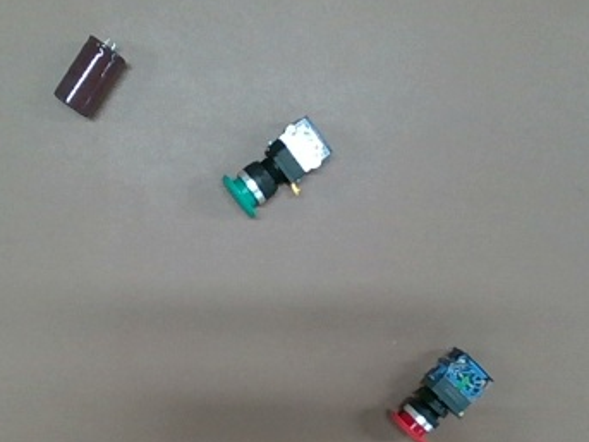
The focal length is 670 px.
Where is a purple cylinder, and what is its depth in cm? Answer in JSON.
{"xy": [97, 69], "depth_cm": 47.5}
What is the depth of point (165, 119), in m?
0.504
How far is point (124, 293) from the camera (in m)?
0.530
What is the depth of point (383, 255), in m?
0.525
